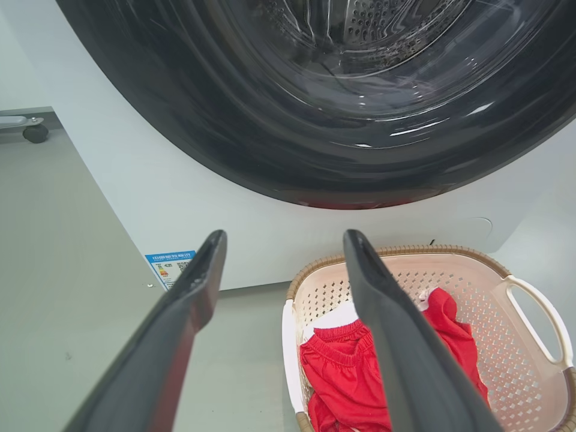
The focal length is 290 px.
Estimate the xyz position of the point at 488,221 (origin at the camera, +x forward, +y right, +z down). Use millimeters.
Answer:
(447, 310, 8)

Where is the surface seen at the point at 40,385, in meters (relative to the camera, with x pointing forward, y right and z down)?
(0.414, -0.382, 0.261)

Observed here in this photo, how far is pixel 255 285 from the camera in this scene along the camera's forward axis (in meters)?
0.497

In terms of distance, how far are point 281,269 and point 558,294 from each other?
1.759 ft

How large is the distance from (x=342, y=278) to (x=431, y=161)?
19.0 centimetres

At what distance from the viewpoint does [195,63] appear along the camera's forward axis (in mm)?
239

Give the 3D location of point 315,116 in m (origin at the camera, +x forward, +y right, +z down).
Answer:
(0.291, 0.028, -0.097)

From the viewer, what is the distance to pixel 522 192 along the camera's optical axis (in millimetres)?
413

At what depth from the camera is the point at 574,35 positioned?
0.262 m

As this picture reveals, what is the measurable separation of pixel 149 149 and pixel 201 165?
54mm

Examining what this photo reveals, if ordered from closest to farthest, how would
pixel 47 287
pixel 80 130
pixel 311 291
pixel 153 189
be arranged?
pixel 80 130 < pixel 153 189 < pixel 311 291 < pixel 47 287

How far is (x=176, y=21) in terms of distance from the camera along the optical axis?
218mm

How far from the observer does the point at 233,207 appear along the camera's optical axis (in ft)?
1.207

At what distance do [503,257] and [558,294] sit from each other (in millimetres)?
113

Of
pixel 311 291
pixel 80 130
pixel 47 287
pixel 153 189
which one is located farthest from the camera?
pixel 47 287

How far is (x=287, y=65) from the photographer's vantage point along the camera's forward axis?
27.9cm

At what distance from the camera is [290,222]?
15.54 inches

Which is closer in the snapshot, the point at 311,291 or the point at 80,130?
the point at 80,130

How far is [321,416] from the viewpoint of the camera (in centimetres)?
34.0

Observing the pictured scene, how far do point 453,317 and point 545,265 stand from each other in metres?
0.339

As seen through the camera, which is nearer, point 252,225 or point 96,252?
point 252,225

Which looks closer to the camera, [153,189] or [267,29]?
[267,29]

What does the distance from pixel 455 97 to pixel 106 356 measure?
59.7 centimetres
